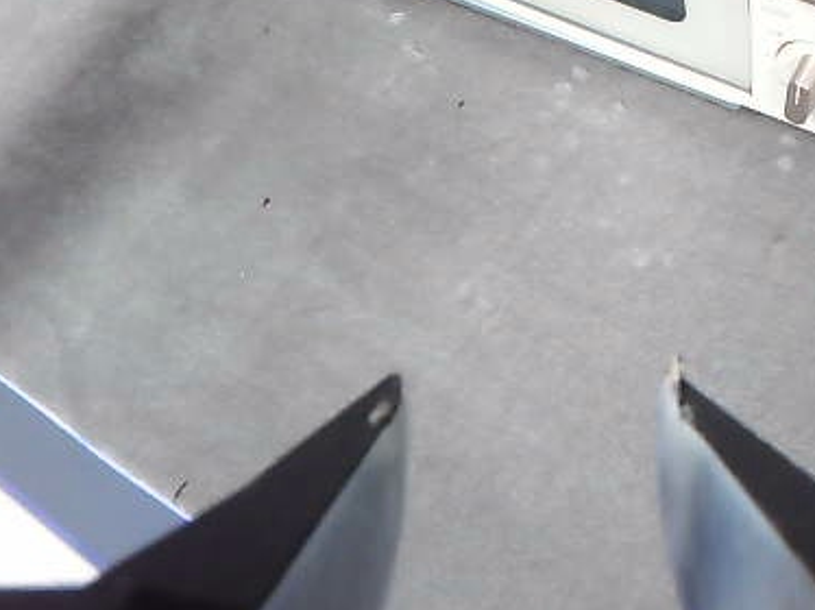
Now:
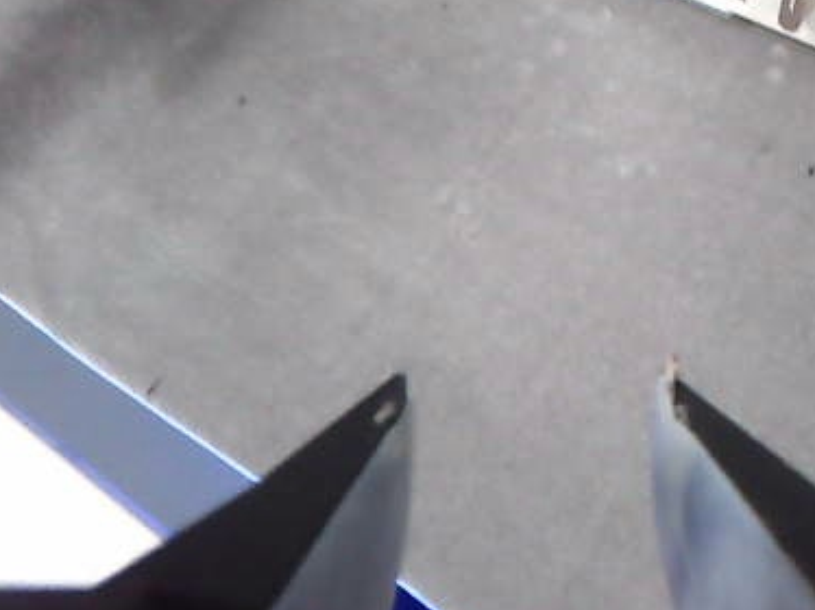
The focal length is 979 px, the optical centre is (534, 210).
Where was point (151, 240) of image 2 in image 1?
[177, 341]
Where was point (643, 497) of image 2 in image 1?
[670, 595]
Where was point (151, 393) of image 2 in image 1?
[179, 496]
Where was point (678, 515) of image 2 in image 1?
on the gripper
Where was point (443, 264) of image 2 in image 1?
[464, 359]
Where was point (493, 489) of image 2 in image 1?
[518, 588]
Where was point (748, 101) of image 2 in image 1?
[760, 190]
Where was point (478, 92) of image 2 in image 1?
[494, 187]
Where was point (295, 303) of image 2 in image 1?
[318, 401]
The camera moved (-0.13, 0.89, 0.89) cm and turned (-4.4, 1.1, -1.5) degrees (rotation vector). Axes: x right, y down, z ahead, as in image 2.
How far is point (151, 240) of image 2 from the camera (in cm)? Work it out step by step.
Same point in image 1: (177, 341)
Lens distortion: small
Without the rotation = (177, 341) rotated by (4.4, -1.1, 1.5) degrees = (156, 256)
Parallax in y = 256 − 240 = 16 px
Pixels from centre = 256 − 210 = 46 px
Depth = (focal length × move down − pixels from centre × move ahead) / parallax = (979 × 0.89 − 46 × 0.89) / 16 = (871.31 − 40.94) / 16 = 830.37 / 16 = 51.9 cm
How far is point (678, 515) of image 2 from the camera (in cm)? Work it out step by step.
Same point in image 1: it moves with the camera, so can't triangulate
Depth ≈ 11.3 cm
